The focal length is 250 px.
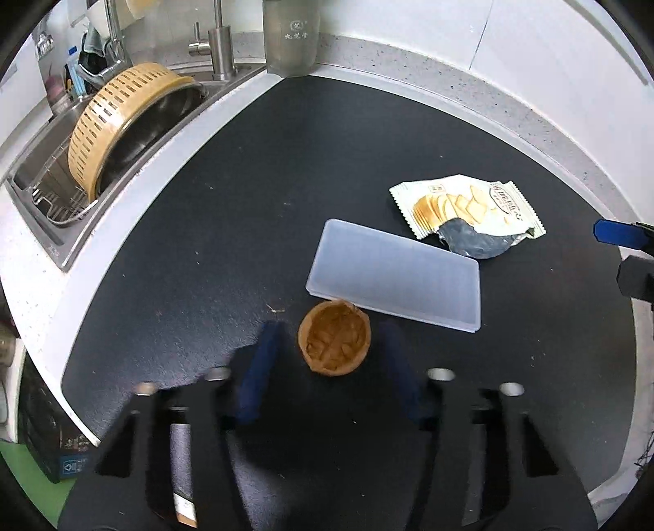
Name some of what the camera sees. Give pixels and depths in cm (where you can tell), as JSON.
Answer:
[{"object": "opened cracker bag", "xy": [465, 210], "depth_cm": 14.8}, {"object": "grey shaker bottle", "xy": [291, 36]}, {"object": "white speckled counter", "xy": [510, 110], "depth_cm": 26.8}, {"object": "brown walnut half-shell", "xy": [334, 346], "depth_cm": 12.0}, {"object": "translucent plastic lid", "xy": [394, 277], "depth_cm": 14.2}, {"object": "black mat", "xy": [228, 212], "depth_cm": 16.2}]

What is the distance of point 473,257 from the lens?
0.498ft

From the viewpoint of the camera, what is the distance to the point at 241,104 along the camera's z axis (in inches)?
9.33

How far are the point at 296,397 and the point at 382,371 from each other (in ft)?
0.152

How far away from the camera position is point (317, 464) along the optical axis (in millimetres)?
97

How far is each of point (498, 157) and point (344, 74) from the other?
0.825 ft

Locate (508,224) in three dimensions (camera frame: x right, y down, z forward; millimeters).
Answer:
(132, -29, 146)

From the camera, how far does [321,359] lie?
0.378 feet

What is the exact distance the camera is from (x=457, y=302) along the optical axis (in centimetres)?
13.8

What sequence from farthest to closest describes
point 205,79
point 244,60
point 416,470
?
point 244,60 → point 205,79 → point 416,470

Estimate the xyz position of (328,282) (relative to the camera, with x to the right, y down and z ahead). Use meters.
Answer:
(0.001, 0.009, 0.136)

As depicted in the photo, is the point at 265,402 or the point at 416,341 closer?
the point at 265,402

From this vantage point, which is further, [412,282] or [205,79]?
[205,79]

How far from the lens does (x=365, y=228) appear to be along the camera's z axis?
15.5 centimetres

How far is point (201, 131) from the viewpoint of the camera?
0.208 metres

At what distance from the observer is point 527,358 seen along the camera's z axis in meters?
0.129

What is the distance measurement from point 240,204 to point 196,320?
85 mm

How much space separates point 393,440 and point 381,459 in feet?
0.040
